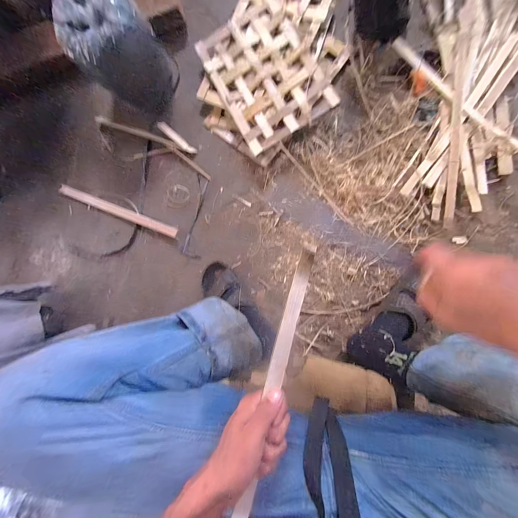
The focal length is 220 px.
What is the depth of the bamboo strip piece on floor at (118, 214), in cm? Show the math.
Edge pixels: (59, 188), (177, 234)
True span ≈ 37.2 cm
Apparent span = √((177 − 59)² + (234 − 188)²) = 127 px
Distance from the camera = focal length × true span ÷ apparent span = 220 × 37.2 ÷ 127 = 64.4 cm
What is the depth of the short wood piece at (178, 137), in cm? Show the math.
Edge pixels: (157, 122), (194, 154)
True span ≈ 13.6 cm
Apparent span = √((194 − 157)² + (154 − 122)²) = 49 px
Distance from the camera = focal length × true span ÷ apparent span = 220 × 13.6 ÷ 49 = 61.1 cm
